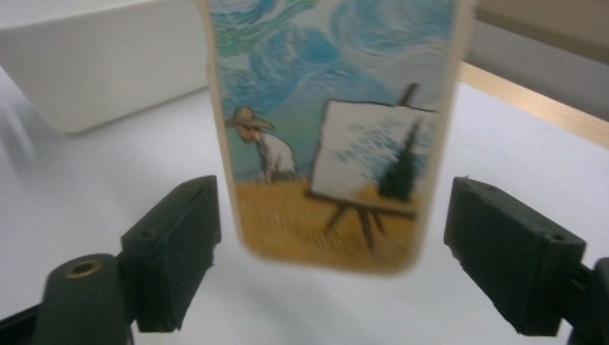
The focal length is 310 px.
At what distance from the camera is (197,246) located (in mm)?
81

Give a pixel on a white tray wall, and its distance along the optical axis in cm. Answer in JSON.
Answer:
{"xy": [99, 71], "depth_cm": 25.0}

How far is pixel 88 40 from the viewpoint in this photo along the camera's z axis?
0.765 feet

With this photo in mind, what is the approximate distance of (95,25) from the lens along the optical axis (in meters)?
0.230

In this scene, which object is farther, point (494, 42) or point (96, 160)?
point (494, 42)

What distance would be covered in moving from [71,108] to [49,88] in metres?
0.021

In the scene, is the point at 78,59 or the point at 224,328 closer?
the point at 224,328

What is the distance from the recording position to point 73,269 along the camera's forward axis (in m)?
0.060

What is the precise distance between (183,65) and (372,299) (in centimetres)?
25.9

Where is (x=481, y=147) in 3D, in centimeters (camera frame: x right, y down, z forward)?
(16.4, -2.3, 28.6)

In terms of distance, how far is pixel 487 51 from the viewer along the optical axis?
196.1 centimetres

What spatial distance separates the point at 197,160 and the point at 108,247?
91 millimetres

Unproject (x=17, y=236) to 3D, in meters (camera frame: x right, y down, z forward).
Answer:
(-0.188, 0.042, 0.204)

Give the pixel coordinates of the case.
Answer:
(331, 108)

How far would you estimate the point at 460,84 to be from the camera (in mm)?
359

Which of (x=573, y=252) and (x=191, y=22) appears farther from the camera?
(x=191, y=22)

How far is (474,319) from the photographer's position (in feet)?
0.594

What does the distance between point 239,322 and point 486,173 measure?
226 millimetres

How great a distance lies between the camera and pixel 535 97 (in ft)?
1.269
